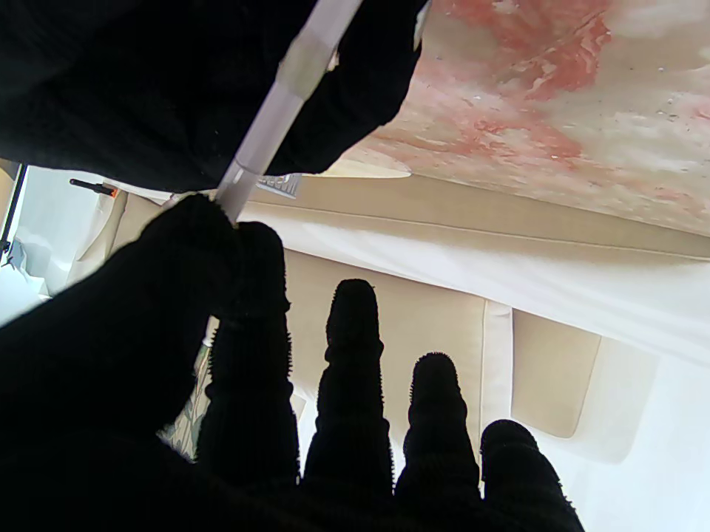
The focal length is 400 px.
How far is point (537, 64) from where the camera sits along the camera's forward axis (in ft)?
0.723

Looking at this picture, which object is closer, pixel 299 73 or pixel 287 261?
pixel 299 73

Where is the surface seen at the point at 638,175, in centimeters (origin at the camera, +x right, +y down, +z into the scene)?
(22.2, -7.1, 33.1)

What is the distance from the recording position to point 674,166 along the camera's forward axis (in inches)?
11.49

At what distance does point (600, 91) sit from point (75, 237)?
3.940ft

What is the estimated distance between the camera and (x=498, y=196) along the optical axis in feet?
1.754

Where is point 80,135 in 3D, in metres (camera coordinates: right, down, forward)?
(-0.078, -0.037, 0.110)

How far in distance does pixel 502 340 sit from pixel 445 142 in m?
0.244

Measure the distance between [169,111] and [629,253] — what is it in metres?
0.485

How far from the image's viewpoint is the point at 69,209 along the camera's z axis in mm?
1092

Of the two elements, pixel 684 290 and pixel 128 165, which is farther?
pixel 684 290

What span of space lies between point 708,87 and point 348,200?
48.9 cm

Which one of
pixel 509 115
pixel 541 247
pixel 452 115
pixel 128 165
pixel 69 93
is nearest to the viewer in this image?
pixel 69 93

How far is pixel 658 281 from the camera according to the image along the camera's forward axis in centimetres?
43.6

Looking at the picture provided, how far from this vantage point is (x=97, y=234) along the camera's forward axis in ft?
3.163

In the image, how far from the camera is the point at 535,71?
22.7 centimetres

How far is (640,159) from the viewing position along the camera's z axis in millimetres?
298

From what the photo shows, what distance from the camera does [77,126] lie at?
0.107 meters

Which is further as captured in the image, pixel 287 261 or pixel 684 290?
pixel 287 261

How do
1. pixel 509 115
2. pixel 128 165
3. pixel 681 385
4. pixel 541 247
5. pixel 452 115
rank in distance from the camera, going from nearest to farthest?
pixel 128 165
pixel 509 115
pixel 452 115
pixel 681 385
pixel 541 247

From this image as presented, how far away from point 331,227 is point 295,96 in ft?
1.785

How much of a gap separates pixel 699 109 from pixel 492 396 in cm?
35.8

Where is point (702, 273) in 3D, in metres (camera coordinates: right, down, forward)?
(0.346, 0.007, 0.421)
